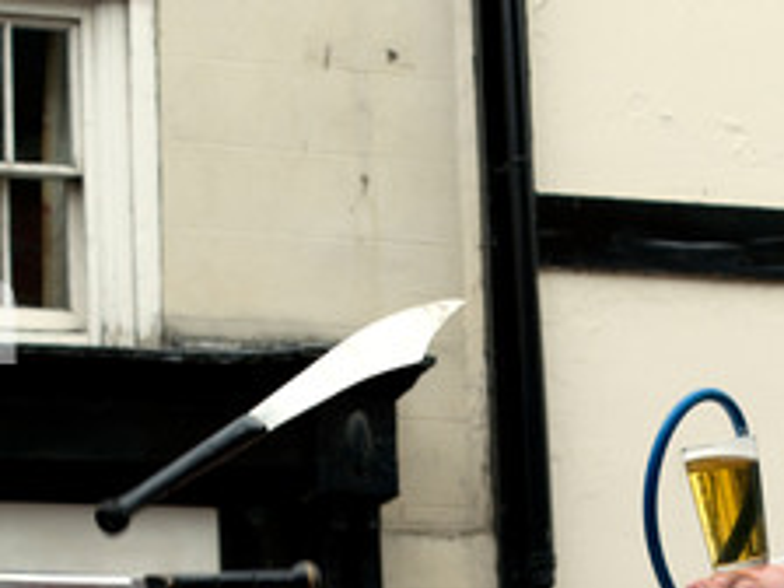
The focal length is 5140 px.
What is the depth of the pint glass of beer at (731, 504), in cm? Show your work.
Edges: (716, 447), (745, 565)
Actual span ~ 17.3 cm
Span in pixels = sqrt((745 - 716)**2 + (565 - 447)**2) = 122 px
Depth = focal length * actual span / span in pixels = 5140 * 17.3 / 122 = 728.9 cm
